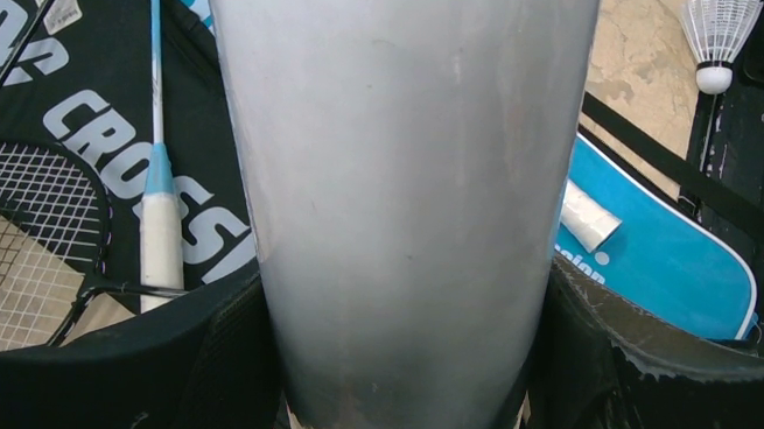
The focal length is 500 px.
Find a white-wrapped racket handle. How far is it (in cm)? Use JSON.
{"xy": [589, 220], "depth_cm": 34.1}
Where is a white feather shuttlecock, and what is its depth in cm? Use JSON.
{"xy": [719, 14], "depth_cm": 40.1}
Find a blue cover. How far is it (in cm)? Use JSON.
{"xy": [660, 264], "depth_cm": 33.9}
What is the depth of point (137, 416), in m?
0.062
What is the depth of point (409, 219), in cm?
7.0
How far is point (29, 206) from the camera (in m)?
0.374
